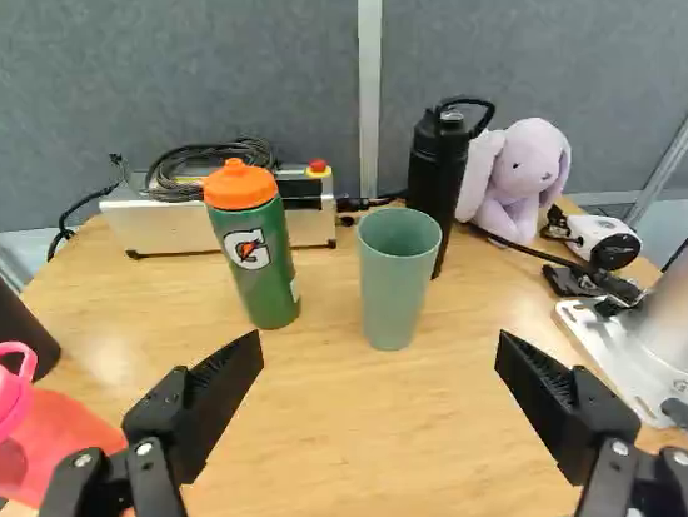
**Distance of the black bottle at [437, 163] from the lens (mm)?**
353 mm.

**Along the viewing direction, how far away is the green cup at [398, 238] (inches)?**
14.1 in.

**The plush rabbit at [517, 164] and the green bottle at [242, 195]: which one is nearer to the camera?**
The green bottle.

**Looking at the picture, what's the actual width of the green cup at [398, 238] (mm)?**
71 mm.

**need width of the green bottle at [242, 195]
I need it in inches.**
2.6 in.

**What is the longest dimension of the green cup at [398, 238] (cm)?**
17.3 cm.

